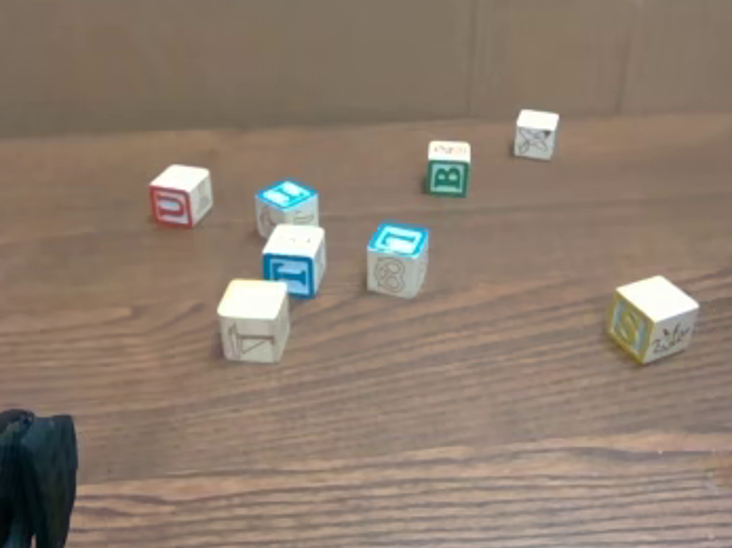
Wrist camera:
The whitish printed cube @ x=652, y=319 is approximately 2 inches in width.
